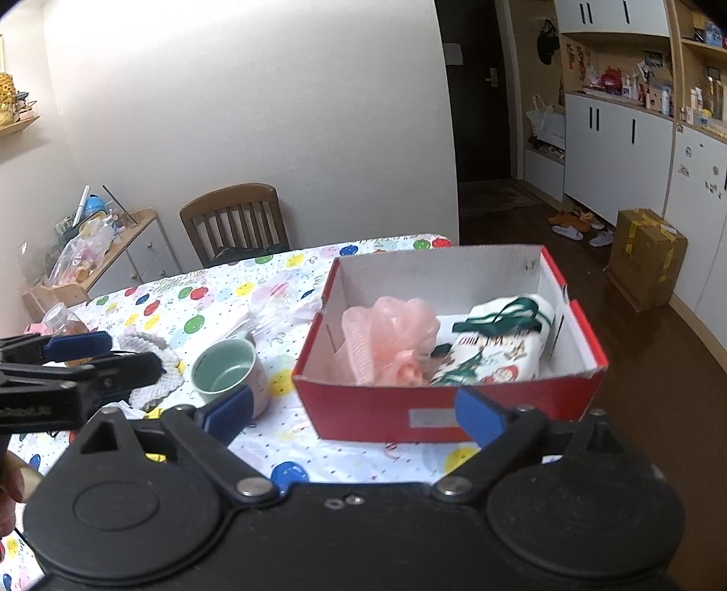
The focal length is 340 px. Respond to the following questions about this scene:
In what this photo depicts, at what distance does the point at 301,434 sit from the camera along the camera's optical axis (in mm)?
356

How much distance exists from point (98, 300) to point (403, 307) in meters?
0.852

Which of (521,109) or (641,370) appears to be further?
(521,109)

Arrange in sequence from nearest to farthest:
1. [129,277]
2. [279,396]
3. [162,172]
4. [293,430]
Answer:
[293,430] < [279,396] < [129,277] < [162,172]

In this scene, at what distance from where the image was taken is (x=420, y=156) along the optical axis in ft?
4.012

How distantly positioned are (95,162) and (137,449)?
1.589 metres

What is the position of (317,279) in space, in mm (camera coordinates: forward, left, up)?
(597, 71, 55)

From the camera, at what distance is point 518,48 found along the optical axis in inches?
75.89

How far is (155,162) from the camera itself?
1094 millimetres

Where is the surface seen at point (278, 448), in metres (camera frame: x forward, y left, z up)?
(0.344, 0.086, -0.151)

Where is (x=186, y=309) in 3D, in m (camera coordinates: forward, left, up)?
(0.601, 0.333, 0.002)

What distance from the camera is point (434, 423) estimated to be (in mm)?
289

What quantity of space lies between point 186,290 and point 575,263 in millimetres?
1976

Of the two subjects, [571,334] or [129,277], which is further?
[129,277]

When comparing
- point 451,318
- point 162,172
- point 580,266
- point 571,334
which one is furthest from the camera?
point 580,266

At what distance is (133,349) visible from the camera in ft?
1.513

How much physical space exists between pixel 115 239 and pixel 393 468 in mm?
1269

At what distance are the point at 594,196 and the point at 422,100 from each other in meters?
1.495

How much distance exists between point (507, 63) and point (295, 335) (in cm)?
298.9

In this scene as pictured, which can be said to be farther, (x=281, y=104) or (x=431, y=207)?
(x=431, y=207)

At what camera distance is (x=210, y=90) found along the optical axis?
0.968 metres

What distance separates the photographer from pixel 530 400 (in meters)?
0.251

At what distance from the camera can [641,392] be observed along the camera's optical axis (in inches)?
38.46
